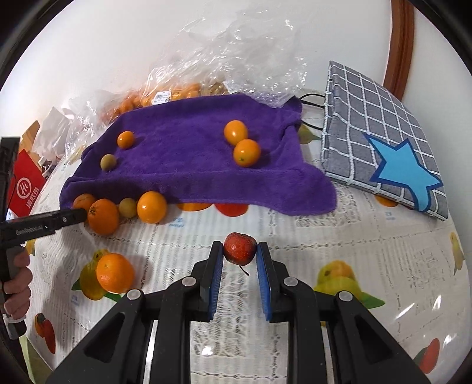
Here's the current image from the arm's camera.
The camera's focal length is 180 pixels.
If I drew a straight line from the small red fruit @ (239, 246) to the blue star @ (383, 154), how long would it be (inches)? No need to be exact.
10 in
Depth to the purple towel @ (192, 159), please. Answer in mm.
232 mm
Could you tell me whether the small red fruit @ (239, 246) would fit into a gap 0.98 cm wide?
no
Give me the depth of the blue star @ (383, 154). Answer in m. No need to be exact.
0.20 m
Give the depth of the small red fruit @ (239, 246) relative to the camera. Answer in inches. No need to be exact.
4 in
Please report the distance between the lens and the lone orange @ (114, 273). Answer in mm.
123 mm
